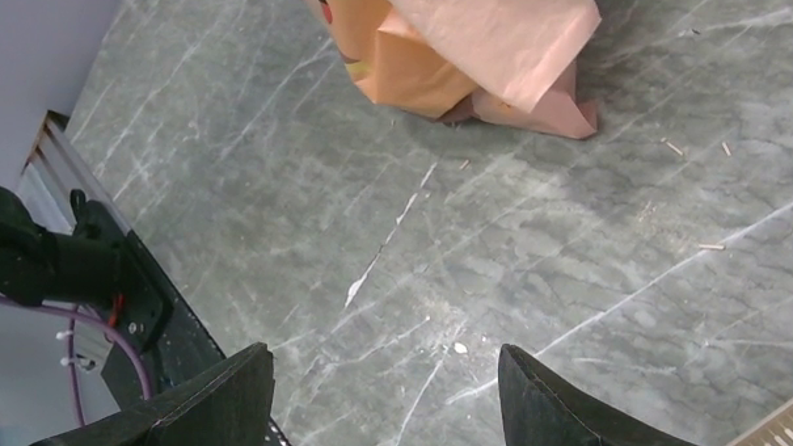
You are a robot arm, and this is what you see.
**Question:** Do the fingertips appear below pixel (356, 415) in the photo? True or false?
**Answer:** false

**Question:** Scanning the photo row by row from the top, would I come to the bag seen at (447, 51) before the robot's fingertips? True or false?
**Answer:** true

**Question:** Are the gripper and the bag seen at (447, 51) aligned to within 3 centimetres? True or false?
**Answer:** false

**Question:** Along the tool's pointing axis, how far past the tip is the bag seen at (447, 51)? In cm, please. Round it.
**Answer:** 12

